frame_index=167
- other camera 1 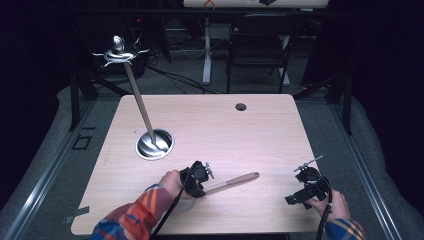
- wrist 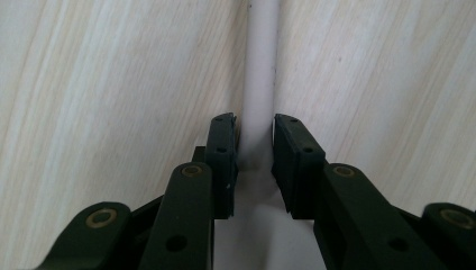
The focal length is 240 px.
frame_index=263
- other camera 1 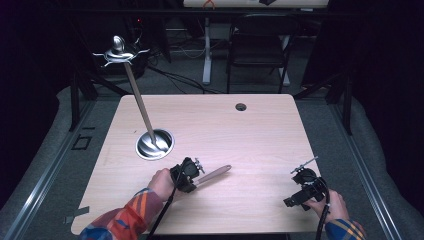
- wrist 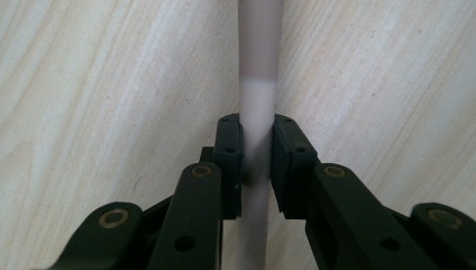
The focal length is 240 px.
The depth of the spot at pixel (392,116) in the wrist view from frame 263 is 11.8 cm.
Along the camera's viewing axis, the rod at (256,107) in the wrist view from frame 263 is 8.7 cm out.
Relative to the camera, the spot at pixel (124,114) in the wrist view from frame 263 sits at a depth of 12.1 cm.
